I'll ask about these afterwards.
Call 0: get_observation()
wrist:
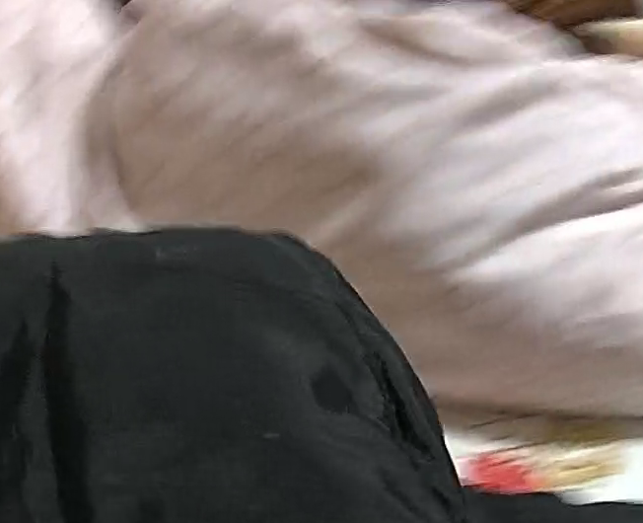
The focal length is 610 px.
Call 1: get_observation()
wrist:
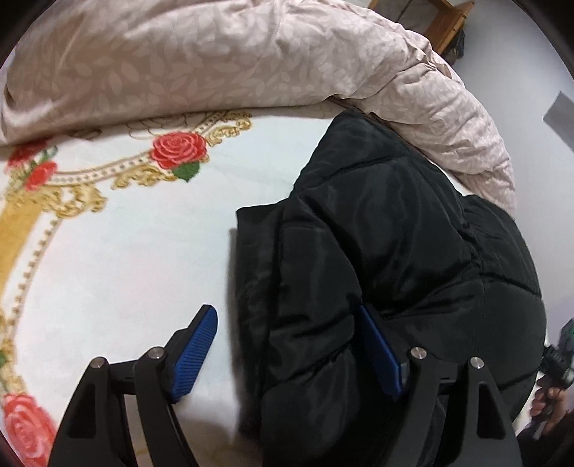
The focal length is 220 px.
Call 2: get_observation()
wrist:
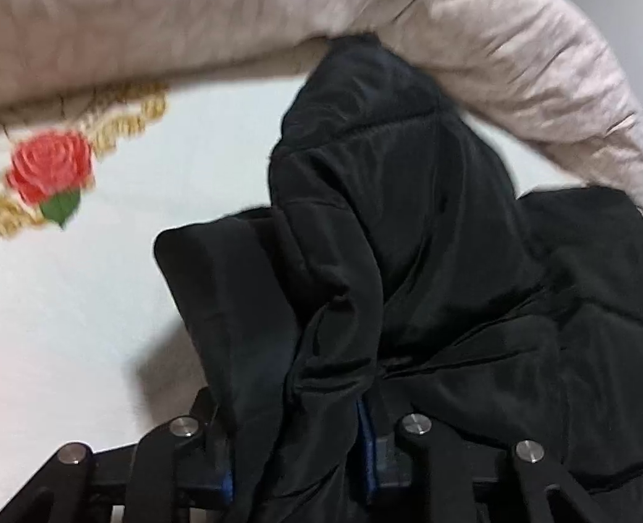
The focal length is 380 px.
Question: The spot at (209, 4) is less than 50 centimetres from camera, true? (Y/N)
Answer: Y.

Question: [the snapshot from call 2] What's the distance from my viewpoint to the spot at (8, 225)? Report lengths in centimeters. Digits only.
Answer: 16.4

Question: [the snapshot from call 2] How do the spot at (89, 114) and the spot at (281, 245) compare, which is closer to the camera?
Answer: spot at (281, 245)

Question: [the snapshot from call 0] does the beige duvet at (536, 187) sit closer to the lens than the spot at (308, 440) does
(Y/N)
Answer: N.

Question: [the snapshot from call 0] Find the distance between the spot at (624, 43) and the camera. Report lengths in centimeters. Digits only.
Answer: 49.3

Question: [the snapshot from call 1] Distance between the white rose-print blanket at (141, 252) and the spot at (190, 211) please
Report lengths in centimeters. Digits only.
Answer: 5.1

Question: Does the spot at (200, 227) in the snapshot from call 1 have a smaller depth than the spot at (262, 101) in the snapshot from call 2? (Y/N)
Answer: Y.

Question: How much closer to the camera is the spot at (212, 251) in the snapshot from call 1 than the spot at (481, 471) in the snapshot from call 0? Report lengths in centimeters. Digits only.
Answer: 18.8

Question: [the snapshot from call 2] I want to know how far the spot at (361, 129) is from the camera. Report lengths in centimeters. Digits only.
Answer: 10.9

